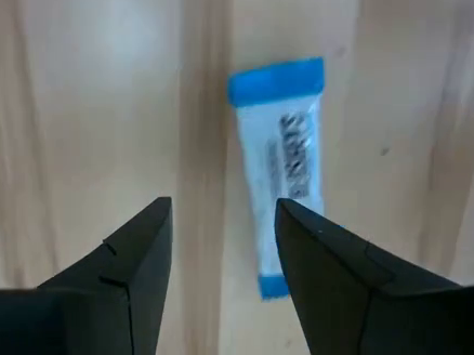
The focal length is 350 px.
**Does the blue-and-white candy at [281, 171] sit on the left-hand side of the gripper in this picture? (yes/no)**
No

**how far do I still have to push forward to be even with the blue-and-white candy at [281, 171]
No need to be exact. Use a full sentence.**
The approach-axis offset between the TCP and the blue-and-white candy at [281, 171] is 2cm.

